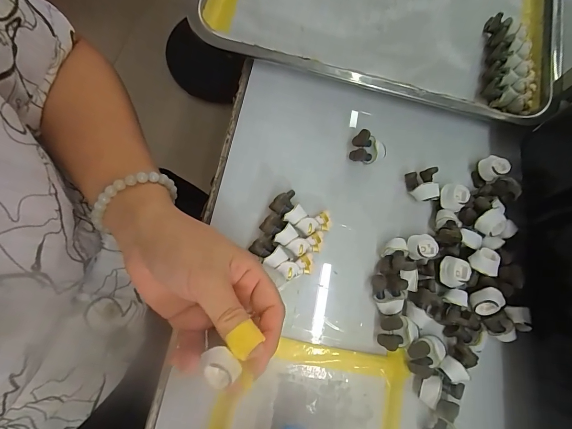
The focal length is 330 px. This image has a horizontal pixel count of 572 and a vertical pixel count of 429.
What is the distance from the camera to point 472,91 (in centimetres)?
31.6

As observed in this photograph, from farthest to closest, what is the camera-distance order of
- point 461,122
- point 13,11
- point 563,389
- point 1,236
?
point 461,122, point 563,389, point 13,11, point 1,236

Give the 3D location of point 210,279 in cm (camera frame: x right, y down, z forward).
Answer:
(-4.5, 3.9, 19.9)

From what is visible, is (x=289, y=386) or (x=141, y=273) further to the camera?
(x=289, y=386)

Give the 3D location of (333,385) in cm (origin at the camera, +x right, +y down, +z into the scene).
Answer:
(3.6, 12.5, 24.1)

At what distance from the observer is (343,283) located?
26.4 cm

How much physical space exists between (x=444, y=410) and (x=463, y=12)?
36.3 centimetres

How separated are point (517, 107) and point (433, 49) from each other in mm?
94

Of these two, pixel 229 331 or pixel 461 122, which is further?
pixel 461 122

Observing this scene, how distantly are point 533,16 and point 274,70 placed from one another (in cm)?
28.0

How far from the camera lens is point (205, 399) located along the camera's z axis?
9.58 inches

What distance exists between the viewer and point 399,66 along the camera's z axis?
1.028 feet

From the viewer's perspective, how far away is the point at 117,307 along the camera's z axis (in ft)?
0.96

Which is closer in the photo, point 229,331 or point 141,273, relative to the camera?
point 229,331

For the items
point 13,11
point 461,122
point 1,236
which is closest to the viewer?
point 1,236

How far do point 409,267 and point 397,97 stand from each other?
0.15 m

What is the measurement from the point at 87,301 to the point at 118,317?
0.03 metres

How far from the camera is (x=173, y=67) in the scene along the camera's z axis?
125.6 cm

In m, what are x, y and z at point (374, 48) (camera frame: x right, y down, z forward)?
(0.085, -0.160, 0.315)

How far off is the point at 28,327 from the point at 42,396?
0.09 metres

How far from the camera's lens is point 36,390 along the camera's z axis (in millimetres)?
254

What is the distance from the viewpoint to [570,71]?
0.30m

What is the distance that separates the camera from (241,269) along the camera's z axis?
0.715 ft
